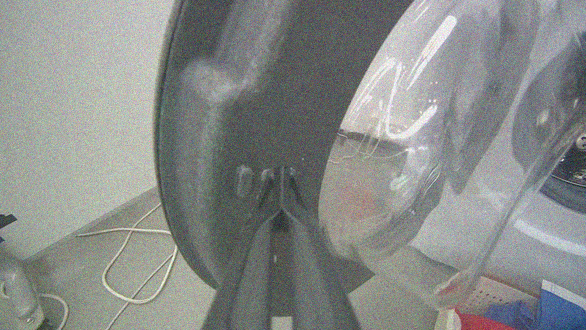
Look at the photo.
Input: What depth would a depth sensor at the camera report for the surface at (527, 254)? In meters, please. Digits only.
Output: 0.436
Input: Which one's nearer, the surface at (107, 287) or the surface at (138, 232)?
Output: surface at (107, 287)
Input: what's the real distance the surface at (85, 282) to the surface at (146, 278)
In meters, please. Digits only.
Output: 0.175
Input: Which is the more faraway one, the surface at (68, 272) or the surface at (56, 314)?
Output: surface at (68, 272)
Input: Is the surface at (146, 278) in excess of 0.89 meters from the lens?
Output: Nope
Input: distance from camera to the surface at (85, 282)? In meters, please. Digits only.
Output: 0.597
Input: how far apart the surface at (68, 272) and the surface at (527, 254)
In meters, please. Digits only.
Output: 1.172
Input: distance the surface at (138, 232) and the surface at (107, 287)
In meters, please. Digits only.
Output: 0.190
